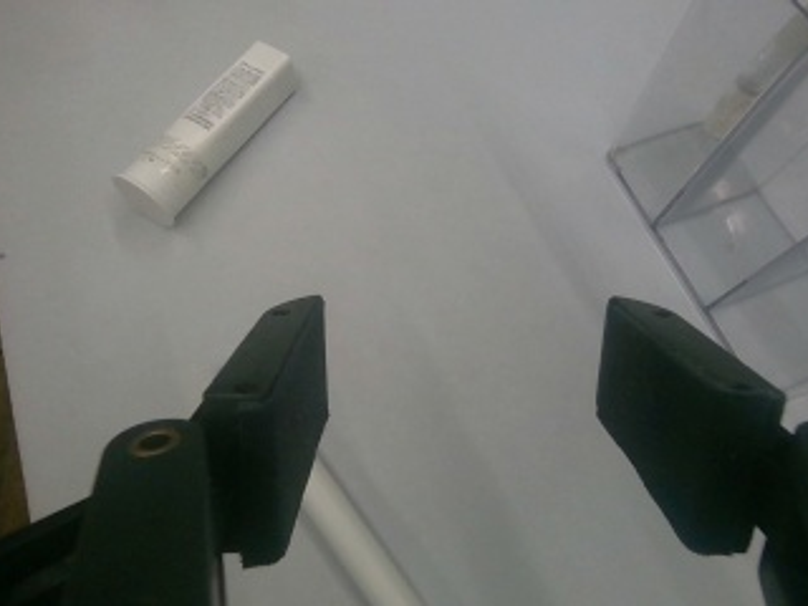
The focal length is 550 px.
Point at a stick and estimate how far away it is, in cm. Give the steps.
Position in the image: (357, 536)
Edge pixels: (335, 555), (370, 530)
Apparent size = √((370 - 335)² + (555 - 530)²) = 43 px
Real size ≈ 1.4 cm
Depth = focal length · real size / apparent size = 550 · 1.4 / 43 = 17.9 cm
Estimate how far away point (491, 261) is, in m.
0.226
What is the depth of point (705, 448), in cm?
7.2
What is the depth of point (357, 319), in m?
0.213
